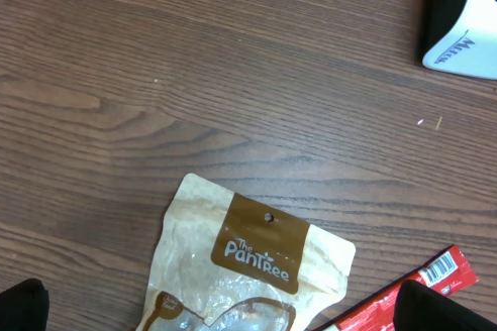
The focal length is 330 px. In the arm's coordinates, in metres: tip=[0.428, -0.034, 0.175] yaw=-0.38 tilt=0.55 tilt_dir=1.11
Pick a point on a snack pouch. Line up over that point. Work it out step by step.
Snack pouch: pixel (251, 267)
Where the gripper would land: (207, 245)
Error right in the image ≈ 0.032 m
Error up in the image ≈ -0.015 m
Image right, in the arm's axes = (cos(yaw), sin(yaw)) = (cos(-0.38), sin(-0.38)) = (0.929, -0.371)
Image up, in the arm's axes = (-sin(yaw), cos(yaw)) = (0.371, 0.929)
Move = error right × image right + error up × image up = 0.032 × (0.929, -0.371) + (-0.015) × (0.371, 0.929) = (0.024, -0.026) m
Goal = tip + move = (0.428, -0.034) + (0.024, -0.026) = (0.452, -0.060) m
Distance to move = √(0.024² + (-0.026)²) = 0.035 m
Lined up before moving (within 0.02 m)? 0.035 ≥ 0.02, so no
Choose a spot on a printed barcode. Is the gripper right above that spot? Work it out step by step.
Printed barcode: pixel (436, 271)
Where the gripper would land: (207, 245)
Error right in the image ≈ 0.194 m
Error up in the image ≈ -0.024 m
Image right, in the arm's axes = (cos(yaw), sin(yaw)) = (cos(-0.38), sin(-0.38)) = (0.929, -0.371)
Image up, in the arm's axes = (-sin(yaw), cos(yaw)) = (0.371, 0.929)
Move = error right × image right + error up × image up = 0.194 × (0.929, -0.371) + (-0.024) × (0.371, 0.929) = (0.171, -0.094) m
Goal = tip + move = (0.428, -0.034) + (0.171, -0.094) = (0.599, -0.128) m
Distance to move = √(0.171² + (-0.094)²) = 0.195 m
Lined up (within 0.02 m)? 0.195 ≥ 0.02, so no
